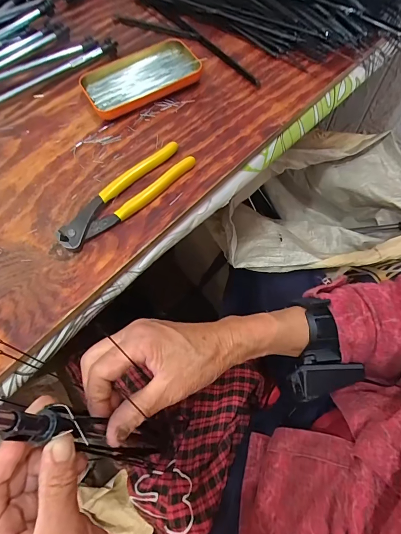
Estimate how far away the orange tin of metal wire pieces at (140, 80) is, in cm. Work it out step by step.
Edge pixels: (89, 101), (193, 54)
Real size parallel to the image plane ~ 14.3 cm
Apparent size = sqrt((193 - 89)**2 + (101 - 54)**2) = 114 px
Focal length ~ 330 px
Distance = focal length * real size / apparent size = 330 * 14.3 / 114 = 41.4 cm
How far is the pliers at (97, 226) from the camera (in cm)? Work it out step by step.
Edge pixels: (61, 246), (191, 156)
Real size parallel to the image plane ~ 16.9 cm
Apparent size = sqrt((191 - 61)**2 + (246 - 156)**2) = 158 px
Distance = focal length * real size / apparent size = 330 * 16.9 / 158 = 35.3 cm
